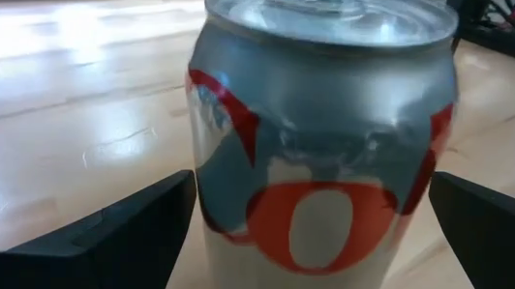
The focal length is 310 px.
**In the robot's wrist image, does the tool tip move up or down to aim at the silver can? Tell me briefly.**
Up, in its own frame.

